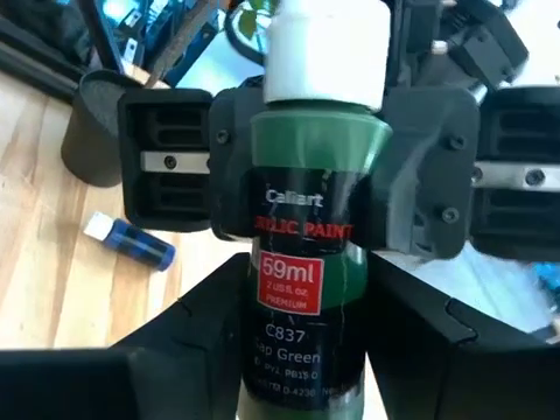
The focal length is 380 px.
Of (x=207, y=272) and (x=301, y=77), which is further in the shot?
(x=207, y=272)

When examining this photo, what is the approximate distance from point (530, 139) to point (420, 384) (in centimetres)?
12.1

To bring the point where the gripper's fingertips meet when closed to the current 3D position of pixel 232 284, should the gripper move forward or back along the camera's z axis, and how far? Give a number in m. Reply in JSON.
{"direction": "back", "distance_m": 0.025}

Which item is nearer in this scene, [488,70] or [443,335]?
[443,335]

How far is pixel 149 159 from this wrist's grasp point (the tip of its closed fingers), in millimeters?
105

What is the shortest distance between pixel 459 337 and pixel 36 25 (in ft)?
2.08

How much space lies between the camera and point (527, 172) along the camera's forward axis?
0.15m

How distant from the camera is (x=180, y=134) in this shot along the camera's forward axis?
17.8 cm

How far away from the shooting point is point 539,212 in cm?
15.4

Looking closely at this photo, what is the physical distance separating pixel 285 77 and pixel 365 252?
42mm

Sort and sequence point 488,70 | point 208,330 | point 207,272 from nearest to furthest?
point 208,330 < point 488,70 < point 207,272

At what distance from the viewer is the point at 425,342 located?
0.230 ft

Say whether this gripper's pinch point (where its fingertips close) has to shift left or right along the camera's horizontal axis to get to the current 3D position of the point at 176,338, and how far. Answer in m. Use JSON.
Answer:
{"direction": "left", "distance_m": 0.026}

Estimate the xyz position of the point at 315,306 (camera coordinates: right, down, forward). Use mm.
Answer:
(7, 20, 78)

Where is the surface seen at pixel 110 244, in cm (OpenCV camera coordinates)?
(-18.7, 3.8, 41.8)

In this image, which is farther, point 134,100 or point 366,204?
point 134,100

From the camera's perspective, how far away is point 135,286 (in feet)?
1.39

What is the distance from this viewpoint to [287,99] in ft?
0.27

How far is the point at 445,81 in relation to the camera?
21.5 cm

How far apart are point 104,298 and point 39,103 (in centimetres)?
27.0

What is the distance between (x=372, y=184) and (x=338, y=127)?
1.5cm

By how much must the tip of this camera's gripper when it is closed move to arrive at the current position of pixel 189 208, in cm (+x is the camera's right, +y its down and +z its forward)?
(-5.3, -1.9, 7.7)

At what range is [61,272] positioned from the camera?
14.64 inches

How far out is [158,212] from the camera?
183 millimetres

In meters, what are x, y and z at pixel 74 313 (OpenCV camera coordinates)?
(-0.195, 0.098, 0.358)

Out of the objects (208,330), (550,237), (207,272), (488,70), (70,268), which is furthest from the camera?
(207,272)
